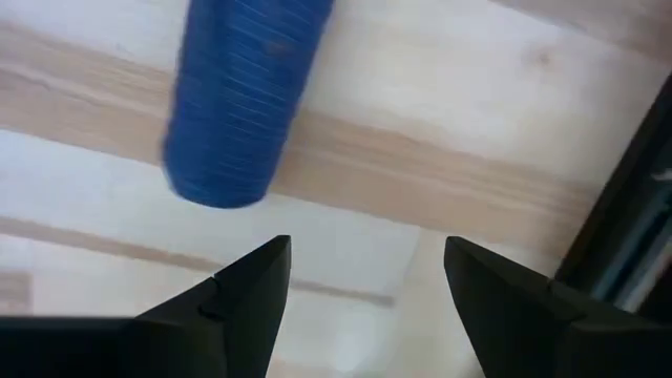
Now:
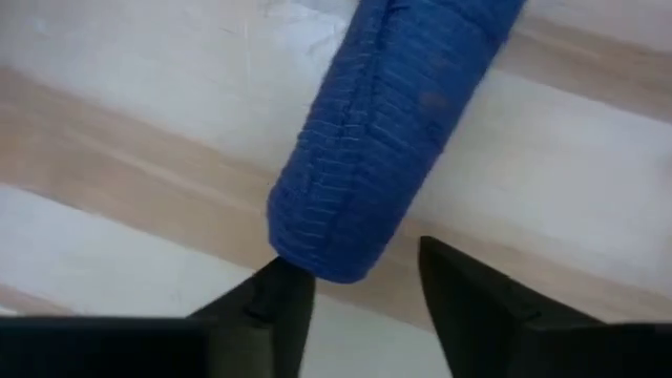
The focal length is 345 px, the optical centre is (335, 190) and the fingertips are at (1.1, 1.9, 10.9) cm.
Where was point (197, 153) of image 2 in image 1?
[97, 61]
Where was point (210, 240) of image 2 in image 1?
[128, 146]
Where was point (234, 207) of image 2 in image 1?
[145, 113]
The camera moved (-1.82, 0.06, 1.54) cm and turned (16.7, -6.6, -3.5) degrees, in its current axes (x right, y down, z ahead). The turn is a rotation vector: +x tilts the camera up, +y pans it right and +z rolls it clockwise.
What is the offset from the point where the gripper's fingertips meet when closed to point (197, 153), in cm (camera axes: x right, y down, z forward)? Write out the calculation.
Same point in image 1: (97, 61)
Lens distortion: small, but the point shifts too little to triangulate reliably
Estimated depth ≈ 11.7 cm
Right of the camera = (x − centre x) × depth / focal length = (197 − 335) × 11.7 / 345 = -4.7 cm
Down from the camera = (y − centre y) × depth / focal length = (153 − 190) × 11.7 / 345 = -1.3 cm
Offset = (right, down, depth) − fingertips = (-4.7, -1.3, 11.7) − (1.1, 1.9, 10.9) = (-5.8, -3.2, 0.8) cm
Between the fingers? no
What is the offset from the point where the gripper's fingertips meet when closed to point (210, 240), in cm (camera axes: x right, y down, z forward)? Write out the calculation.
Same point in image 1: (128, 146)
Lens distortion: small
With the camera's turn undone = (128, 146) rotated by (-16.7, 6.6, 3.5) degrees = (179, 236)
Disparity in x = 179 − 210 = -31 px
Pixels from centre = 179 − 335 = -156 px
Depth = (focal length × move right − pixels from centre × move ahead) / disparity = (345 × (-1.82) − (-156) × 1.54) / (-31) = (-627.9 − (-240.24)) / (-31) = -387.66 / (-31) = 12.5 cm
Right of the camera = (x − centre x) × depth / focal length = (210 − 335) × 12.5 / 345 = -4.5 cm
Down from the camera = (y − centre y) × depth / focal length = (240 − 190) × 12.5 / 345 = 1.8 cm
Offset = (right, down, depth) − fingertips = (-4.5, 1.8, 12.5) − (1.1, 1.9, 10.9) = (-5.6, -0.1, 1.6) cm
Between the fingers? no
